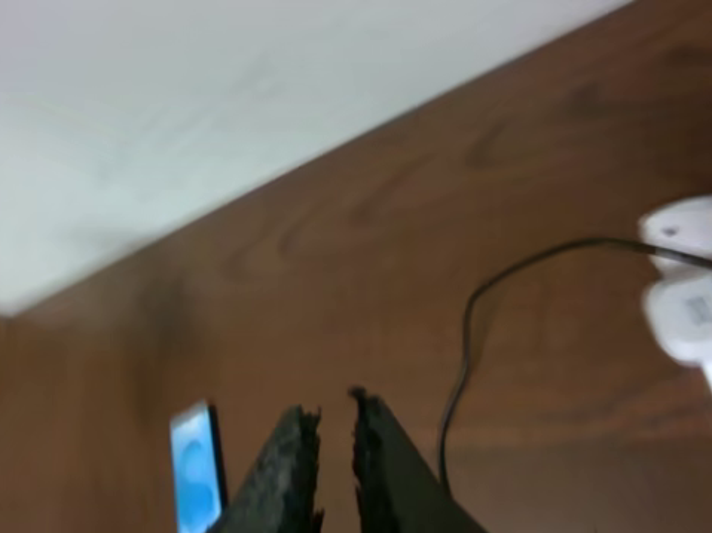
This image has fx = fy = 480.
[request] What's the depth of the point at x=28, y=290 in this frame?
[reply] 88.7 cm
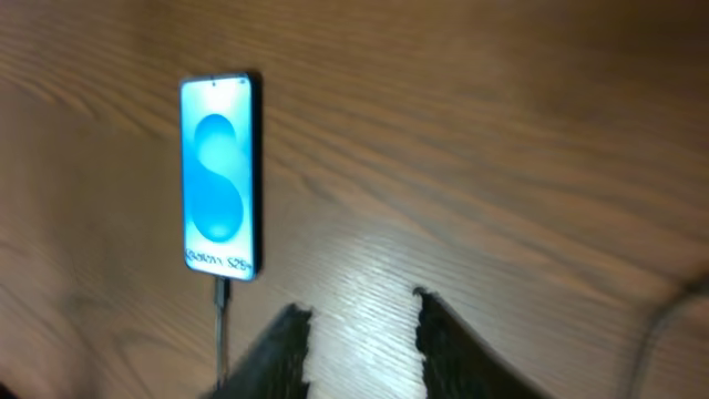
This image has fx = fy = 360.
[request] What's the depth of the point at x=359, y=264 in this frame?
[reply] 25.3 cm
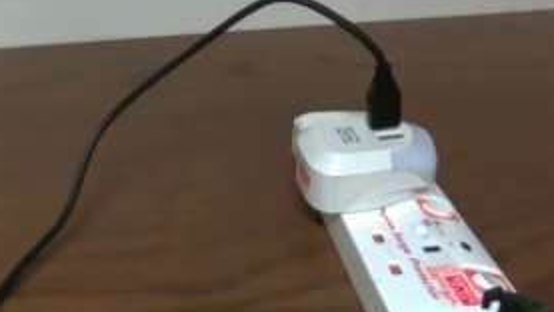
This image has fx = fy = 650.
[request] What's the depth of the point at x=421, y=205 in this frame?
[reply] 36.0 cm
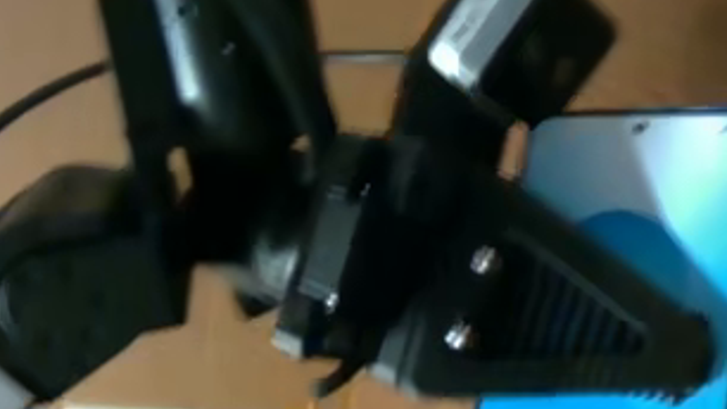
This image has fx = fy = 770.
[request] What's the depth of the point at x=409, y=310 in this frame?
[reply] 21.6 cm
